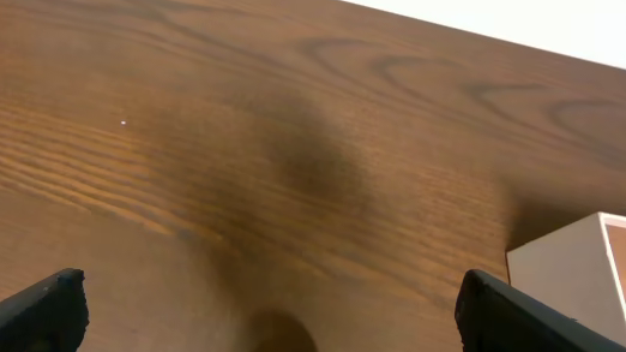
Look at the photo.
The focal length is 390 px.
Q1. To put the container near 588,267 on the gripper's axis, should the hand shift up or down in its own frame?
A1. down

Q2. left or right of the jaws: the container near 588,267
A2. right

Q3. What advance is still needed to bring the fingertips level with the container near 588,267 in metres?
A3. 0.136 metres

